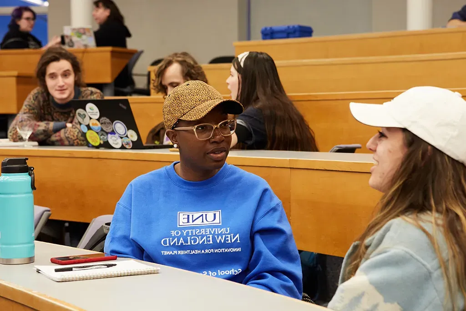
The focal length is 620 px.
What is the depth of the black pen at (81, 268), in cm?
145.8
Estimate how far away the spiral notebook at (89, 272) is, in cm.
143.4
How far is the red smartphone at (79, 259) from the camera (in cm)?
155.9
